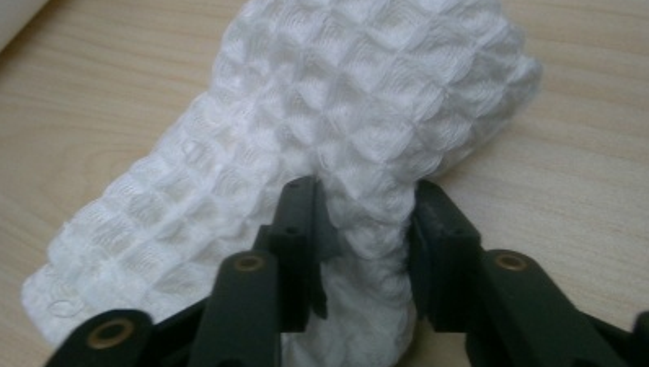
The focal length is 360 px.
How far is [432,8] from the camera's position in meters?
0.086

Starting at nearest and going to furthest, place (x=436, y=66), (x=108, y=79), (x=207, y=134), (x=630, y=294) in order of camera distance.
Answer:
(x=436, y=66)
(x=630, y=294)
(x=207, y=134)
(x=108, y=79)

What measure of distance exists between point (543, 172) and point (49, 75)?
0.221 m

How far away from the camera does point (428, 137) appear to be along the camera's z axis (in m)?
0.087

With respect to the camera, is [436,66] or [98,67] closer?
[436,66]

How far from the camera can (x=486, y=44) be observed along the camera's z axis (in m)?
0.084

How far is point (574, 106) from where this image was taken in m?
0.121

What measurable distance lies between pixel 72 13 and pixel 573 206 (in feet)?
0.784

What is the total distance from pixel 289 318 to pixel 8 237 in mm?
153

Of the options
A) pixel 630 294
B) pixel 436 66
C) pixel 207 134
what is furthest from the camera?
pixel 207 134

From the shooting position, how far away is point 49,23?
0.182 metres

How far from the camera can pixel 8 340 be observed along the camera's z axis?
0.143 m

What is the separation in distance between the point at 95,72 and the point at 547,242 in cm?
20.2

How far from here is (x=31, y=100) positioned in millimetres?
171

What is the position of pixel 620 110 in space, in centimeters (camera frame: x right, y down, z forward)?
(10.0, -2.5, 11.8)

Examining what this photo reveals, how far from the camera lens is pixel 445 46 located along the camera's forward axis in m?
0.084

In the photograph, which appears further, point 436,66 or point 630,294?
point 630,294

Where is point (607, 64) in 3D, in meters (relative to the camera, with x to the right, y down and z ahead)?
(0.099, -0.041, 0.122)

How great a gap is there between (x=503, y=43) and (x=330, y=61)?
0.141ft

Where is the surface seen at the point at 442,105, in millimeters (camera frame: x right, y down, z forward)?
(28, -19, 84)

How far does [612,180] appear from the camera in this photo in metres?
0.114

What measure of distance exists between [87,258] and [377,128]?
11.1cm

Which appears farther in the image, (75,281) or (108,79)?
(108,79)
